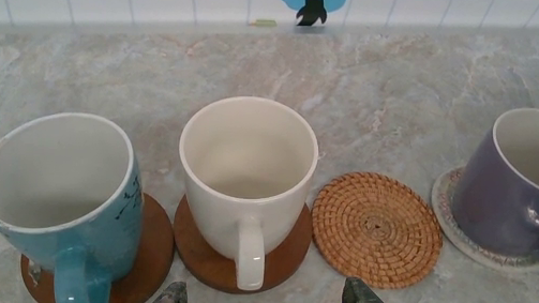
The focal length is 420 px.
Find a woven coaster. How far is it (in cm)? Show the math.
Position in the image: (376, 227)
Endpoints: (314, 204), (439, 255)
Apparent span = √((439 - 314)² + (255 - 204)²) = 135 px
Real span ≈ 10.6 cm
Distance = focal length · real span / apparent span = 420 · 10.6 / 135 = 33.0 cm
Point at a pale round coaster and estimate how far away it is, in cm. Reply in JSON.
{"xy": [449, 220], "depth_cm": 34.9}
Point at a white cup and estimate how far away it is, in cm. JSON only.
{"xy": [249, 165], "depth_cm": 30.6}
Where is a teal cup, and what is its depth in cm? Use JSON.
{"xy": [62, 192], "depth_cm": 28.2}
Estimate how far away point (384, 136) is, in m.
0.418
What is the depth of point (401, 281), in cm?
31.6
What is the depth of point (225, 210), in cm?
23.2
